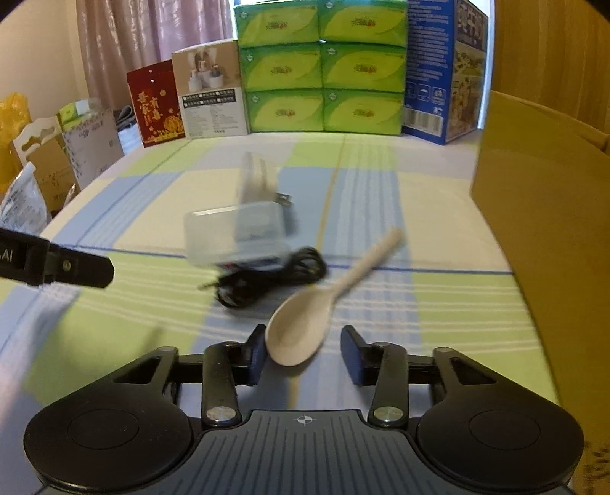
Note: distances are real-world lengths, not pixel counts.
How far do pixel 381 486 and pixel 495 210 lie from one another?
271mm

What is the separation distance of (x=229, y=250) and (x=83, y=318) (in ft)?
0.523

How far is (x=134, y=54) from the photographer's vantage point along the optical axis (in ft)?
3.275

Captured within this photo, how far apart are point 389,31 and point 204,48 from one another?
295 millimetres

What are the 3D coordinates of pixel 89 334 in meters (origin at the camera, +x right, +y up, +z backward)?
(-0.167, -0.055, -0.173)

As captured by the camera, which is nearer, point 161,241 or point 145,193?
point 161,241

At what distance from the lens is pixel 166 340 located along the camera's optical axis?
17.2 cm

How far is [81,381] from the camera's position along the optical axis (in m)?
0.143

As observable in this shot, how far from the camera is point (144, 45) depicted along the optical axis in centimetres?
95.8

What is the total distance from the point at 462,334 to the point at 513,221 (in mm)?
113

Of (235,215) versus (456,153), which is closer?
(235,215)

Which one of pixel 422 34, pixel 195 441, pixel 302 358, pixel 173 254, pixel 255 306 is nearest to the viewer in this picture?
pixel 195 441

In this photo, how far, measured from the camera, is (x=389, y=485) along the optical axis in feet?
0.121

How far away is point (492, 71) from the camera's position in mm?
401

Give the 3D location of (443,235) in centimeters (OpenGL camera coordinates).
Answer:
(12.8, 2.6, -23.7)

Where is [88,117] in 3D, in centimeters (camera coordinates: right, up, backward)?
(-95.6, 65.5, -87.5)

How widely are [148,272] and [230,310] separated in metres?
0.093

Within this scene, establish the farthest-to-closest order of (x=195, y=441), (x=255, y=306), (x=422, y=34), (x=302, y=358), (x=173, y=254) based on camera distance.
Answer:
(x=422, y=34)
(x=173, y=254)
(x=255, y=306)
(x=302, y=358)
(x=195, y=441)

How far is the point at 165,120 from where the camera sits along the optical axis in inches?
17.86

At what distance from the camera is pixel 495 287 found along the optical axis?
188 millimetres

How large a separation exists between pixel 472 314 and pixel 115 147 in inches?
54.88

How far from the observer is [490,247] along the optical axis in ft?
0.725

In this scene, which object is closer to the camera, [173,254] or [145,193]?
[173,254]
